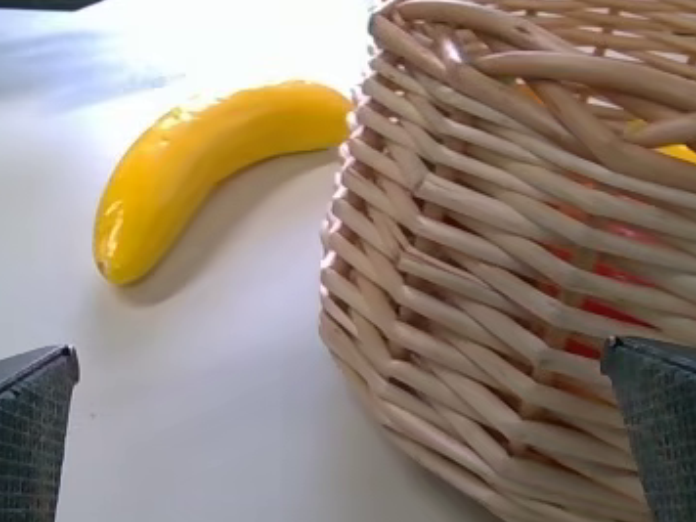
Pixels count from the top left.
The 3D distance between the banana @ (214, 163) and the spot at pixel (648, 284) comes to 190 mm.
In this photo, of the banana @ (214, 163) and the basket wall @ (595, 259), the one closer to the camera is the basket wall.
Measured from the camera, the spot at pixel (219, 436) is 199 mm away.
Measured from the camera, the spot at pixel (507, 237) is 147 mm away.
The scene depth at the spot at pixel (188, 171) is 279 mm.
In the real scene, the basket wall @ (595, 259) and the spot at pixel (507, 237) are separated by 17 mm, point to point.
Of the spot at pixel (648, 284) and the spot at pixel (96, 425), the one with the larger depth is the spot at pixel (96, 425).
Given the spot at pixel (116, 110) and the spot at pixel (438, 458), the farther one from the lens is the spot at pixel (116, 110).
